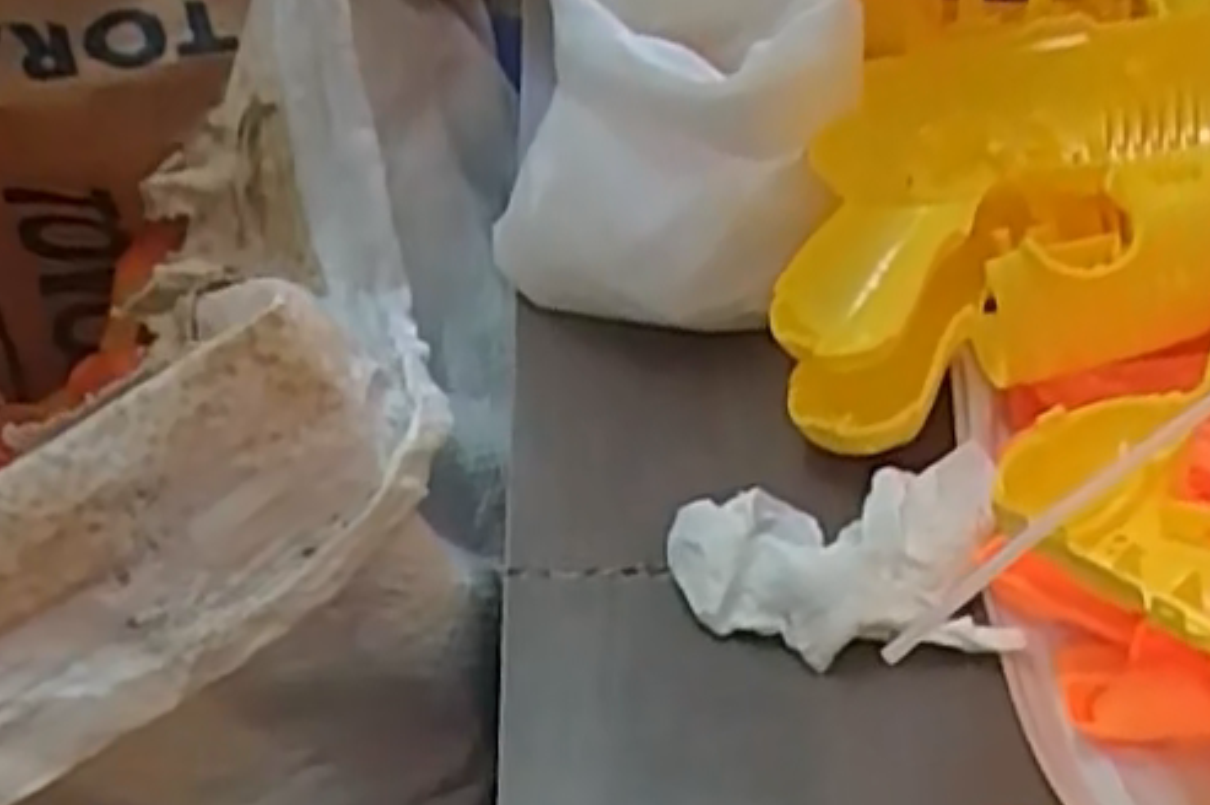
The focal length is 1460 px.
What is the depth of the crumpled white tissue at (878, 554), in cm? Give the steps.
Endpoints: (666, 565), (991, 507)
Real size ≈ 8.4 cm
Size in pixels = √((991 - 666)² + (565 - 507)²) = 330 px
Depth = focal length · real size / size in pixels = 1460 · 8.4 / 330 = 37.2 cm
